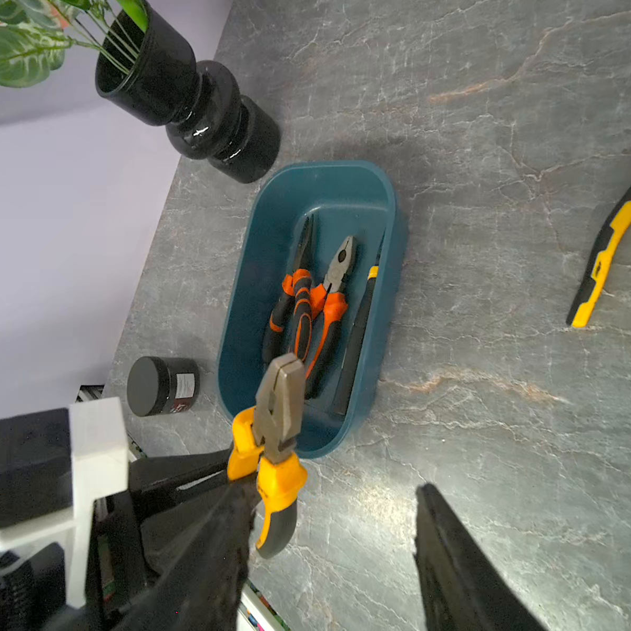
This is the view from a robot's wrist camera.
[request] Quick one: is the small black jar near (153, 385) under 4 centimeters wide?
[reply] No
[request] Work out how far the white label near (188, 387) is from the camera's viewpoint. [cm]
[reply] In this image, the depth of the white label near (188, 387) is roughly 45.4 centimeters.
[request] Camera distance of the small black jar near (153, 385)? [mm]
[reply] Seen from the camera, the small black jar near (153, 385) lies at a depth of 425 millimeters.
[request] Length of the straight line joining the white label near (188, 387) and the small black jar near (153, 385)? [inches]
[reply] The straight-line distance between the white label near (188, 387) and the small black jar near (153, 385) is 1.7 inches.
